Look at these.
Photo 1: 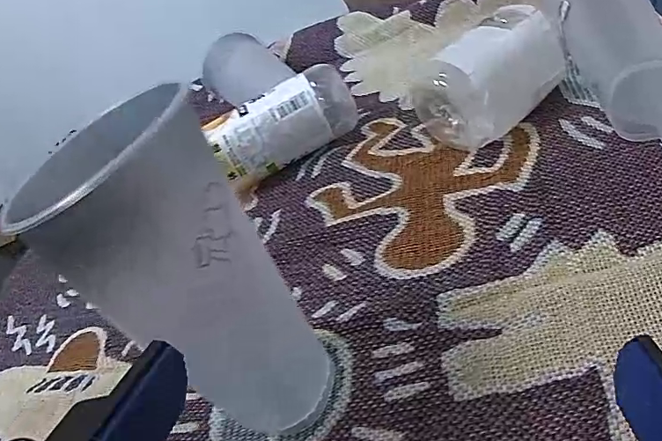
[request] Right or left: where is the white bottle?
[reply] Right
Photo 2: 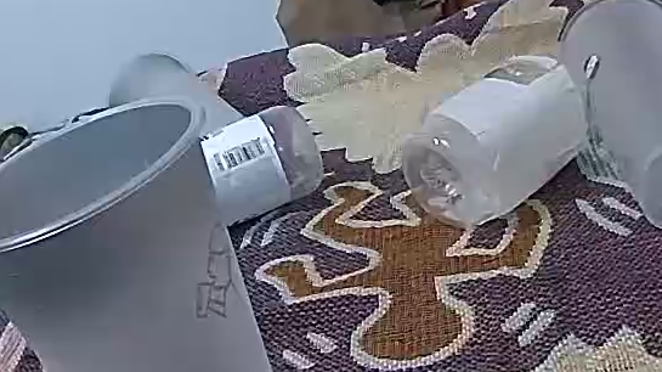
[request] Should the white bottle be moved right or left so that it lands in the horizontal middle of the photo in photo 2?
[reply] Left
